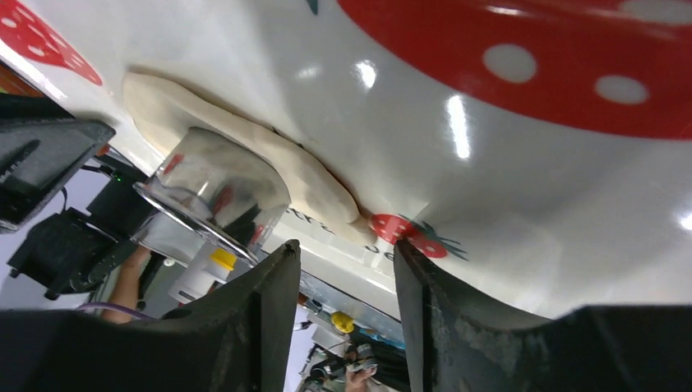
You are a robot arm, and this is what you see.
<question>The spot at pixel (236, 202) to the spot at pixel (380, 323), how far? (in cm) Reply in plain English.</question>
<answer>Measured in 3D, the distance from the spot at pixel (236, 202) to the spot at pixel (380, 323) is 40.6 centimeters.</answer>
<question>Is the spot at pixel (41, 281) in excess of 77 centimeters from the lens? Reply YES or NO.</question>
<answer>NO</answer>
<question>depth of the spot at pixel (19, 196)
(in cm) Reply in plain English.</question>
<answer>The distance between the lens and the spot at pixel (19, 196) is 20.8 centimeters.</answer>
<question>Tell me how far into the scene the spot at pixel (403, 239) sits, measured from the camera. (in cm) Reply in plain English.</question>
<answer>Along the camera's viewing axis, the spot at pixel (403, 239) is 13.5 centimeters out.</answer>
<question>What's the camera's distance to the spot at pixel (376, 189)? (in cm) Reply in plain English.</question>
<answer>The spot at pixel (376, 189) has a depth from the camera of 11.4 centimeters.</answer>
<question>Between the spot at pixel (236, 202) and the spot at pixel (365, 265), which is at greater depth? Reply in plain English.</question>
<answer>Comparing the spot at pixel (236, 202) with the spot at pixel (365, 265), the object at greater depth is the spot at pixel (365, 265).</answer>
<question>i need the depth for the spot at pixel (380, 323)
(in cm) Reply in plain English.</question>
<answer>From where the picture was taken, the spot at pixel (380, 323) is about 49.2 centimeters away.</answer>
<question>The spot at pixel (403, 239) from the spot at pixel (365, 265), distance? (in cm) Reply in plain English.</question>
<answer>As the crow flies, the spot at pixel (403, 239) to the spot at pixel (365, 265) is 8.9 centimeters.</answer>
